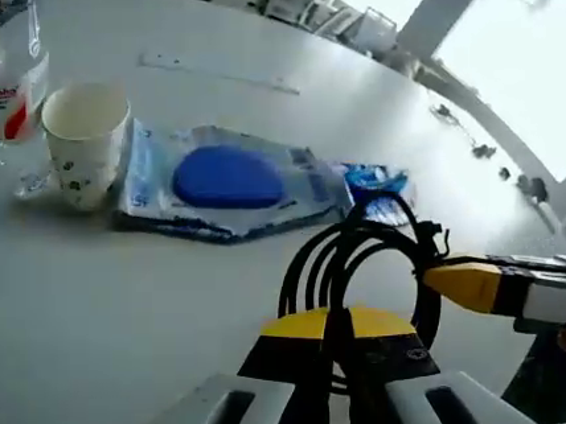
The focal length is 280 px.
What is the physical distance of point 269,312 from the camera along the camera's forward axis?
0.206 meters

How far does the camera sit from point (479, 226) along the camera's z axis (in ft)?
1.475

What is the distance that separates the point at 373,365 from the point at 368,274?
21.4 centimetres

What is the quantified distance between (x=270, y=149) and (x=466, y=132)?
106.6 centimetres

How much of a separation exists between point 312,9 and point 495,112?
7.485ft

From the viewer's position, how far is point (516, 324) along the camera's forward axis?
11.4cm

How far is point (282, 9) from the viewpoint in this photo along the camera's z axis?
2.555m

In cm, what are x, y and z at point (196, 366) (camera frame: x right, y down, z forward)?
(-6.1, 10.2, 15.9)

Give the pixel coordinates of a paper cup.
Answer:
[83, 141]

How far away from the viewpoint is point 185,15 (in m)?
0.570

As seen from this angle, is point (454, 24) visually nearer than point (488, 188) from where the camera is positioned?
No

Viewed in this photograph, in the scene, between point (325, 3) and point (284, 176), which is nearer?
point (284, 176)

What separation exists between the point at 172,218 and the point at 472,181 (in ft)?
2.299

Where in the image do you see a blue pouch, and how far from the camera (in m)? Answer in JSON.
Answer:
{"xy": [226, 178], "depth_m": 0.262}

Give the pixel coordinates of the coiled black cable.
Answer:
[359, 260]

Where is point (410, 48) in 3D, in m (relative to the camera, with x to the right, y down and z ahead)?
(1.279, -1.711, 2.334)

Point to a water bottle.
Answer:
[11, 115]

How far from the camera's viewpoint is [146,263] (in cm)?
19.1

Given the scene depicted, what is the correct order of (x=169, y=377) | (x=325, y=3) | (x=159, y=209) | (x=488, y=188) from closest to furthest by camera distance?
(x=169, y=377) → (x=159, y=209) → (x=488, y=188) → (x=325, y=3)

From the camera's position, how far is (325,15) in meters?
2.615

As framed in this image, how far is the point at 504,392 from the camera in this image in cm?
20.8
